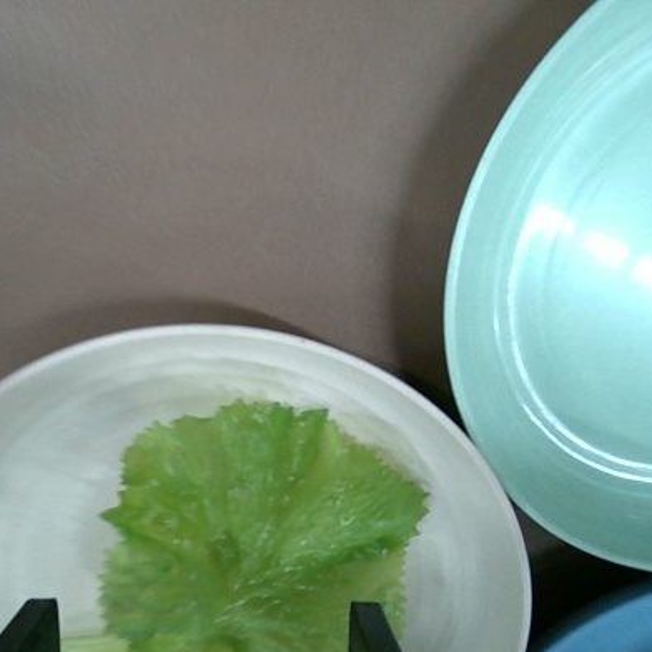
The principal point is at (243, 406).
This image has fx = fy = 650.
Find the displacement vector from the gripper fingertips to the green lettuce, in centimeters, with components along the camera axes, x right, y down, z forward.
(1.6, -2.3, 5.8)
